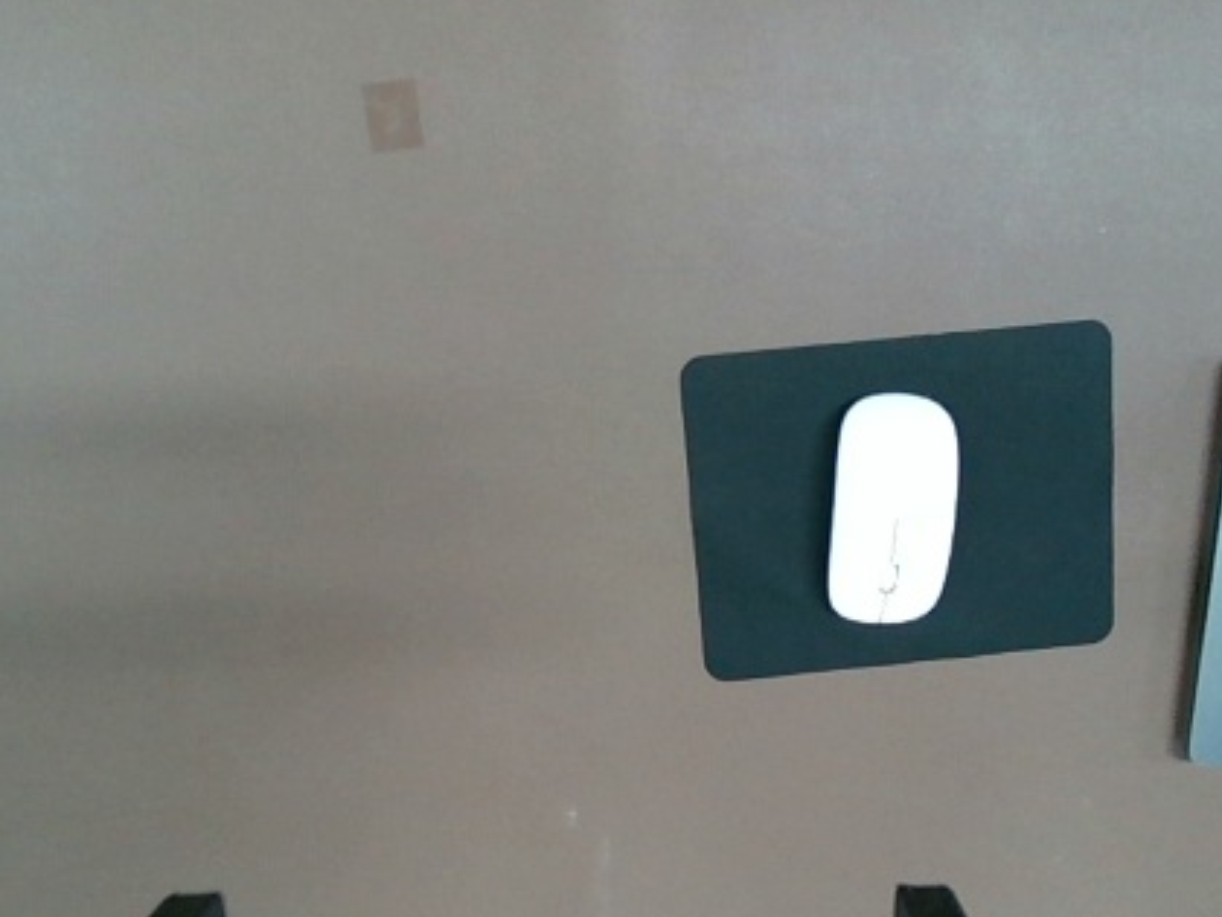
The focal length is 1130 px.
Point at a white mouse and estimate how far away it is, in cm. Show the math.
Pixel: (897, 455)
Edges: (884, 625), (904, 393)
Size in pixels = √((904 - 884)² + (625 - 393)²) = 233 px
Physical size ≈ 11.3 cm
Depth = focal length × physical size / size in pixels = 1130 × 11.3 / 233 = 54.8 cm
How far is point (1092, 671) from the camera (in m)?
0.576
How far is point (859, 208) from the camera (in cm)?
52.3
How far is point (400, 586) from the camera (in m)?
0.550
